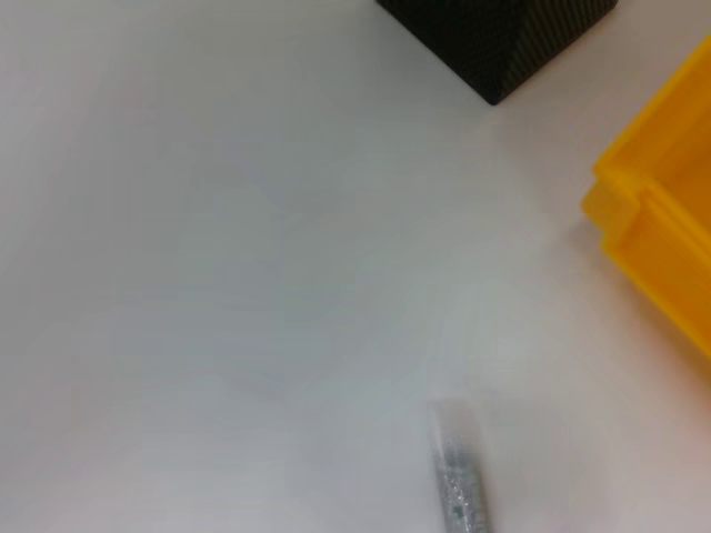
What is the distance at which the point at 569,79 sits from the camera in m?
0.264

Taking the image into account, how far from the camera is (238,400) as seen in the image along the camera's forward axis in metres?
0.227

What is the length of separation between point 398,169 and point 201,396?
0.108m

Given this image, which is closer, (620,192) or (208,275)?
(620,192)

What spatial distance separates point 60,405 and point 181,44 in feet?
0.480

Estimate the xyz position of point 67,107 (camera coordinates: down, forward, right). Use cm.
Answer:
(-6.3, 26.5, -11.5)

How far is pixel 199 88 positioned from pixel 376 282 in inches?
4.19

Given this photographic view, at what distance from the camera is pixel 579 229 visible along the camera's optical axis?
0.244 meters

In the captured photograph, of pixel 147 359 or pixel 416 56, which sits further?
pixel 416 56

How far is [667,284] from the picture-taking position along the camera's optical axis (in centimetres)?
19.8

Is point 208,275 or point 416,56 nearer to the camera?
point 208,275

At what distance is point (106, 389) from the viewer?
0.229m

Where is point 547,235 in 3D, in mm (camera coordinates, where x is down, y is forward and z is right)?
(-12, 243, 66)

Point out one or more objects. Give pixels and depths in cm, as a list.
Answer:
- yellow bin [667, 233]: 18.3 cm

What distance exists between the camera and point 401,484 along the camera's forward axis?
0.712 feet

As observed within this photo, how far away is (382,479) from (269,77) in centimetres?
15.8

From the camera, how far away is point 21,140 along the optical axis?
26.0 cm

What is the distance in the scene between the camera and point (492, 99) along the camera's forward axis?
10.09 inches
